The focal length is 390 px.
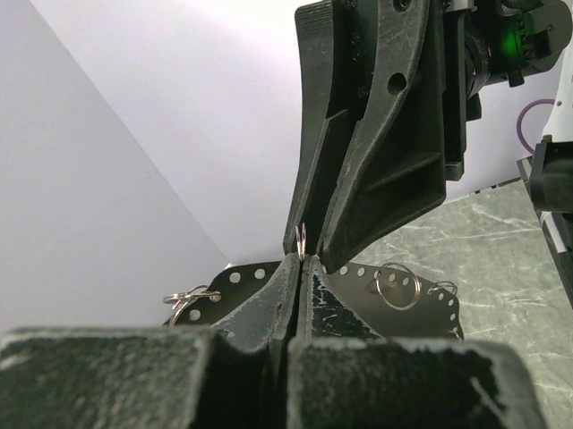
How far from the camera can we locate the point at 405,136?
173mm

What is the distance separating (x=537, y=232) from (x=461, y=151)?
410mm

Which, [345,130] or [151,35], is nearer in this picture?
[345,130]

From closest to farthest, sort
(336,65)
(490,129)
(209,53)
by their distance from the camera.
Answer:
(336,65)
(490,129)
(209,53)

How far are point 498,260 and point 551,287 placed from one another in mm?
86

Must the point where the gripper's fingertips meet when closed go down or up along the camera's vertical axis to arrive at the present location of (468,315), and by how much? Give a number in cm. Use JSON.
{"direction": "down", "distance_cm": 10.5}

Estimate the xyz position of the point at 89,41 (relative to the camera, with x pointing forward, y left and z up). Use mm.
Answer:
(807, 391, 347)

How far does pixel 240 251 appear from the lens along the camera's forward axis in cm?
99.7

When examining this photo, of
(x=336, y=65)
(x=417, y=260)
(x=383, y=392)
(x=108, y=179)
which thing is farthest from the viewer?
(x=108, y=179)

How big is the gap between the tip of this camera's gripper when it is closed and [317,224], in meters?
0.022

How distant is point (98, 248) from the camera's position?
75.0 cm

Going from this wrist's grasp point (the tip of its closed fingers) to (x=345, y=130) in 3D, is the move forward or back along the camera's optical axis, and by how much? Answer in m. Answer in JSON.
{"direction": "forward", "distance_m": 0.027}

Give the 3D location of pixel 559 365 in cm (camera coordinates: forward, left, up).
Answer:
(34.4, -26.1, -14.5)

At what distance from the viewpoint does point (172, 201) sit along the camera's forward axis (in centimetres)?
93.3

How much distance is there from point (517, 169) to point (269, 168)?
0.488 m

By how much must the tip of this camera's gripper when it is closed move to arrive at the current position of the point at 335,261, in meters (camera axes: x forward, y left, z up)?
(0.001, -0.012, 0.000)

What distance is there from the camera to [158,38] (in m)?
0.760

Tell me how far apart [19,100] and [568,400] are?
896mm

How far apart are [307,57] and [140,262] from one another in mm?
726

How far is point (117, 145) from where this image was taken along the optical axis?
85.6cm

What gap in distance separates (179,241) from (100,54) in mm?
423

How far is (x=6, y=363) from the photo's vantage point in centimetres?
3.4

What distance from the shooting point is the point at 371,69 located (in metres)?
0.176

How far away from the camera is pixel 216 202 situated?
932mm

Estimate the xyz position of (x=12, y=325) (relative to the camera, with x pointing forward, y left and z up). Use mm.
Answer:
(606, 406, -166)

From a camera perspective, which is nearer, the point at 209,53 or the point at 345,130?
the point at 345,130

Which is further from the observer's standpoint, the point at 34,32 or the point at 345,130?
the point at 34,32
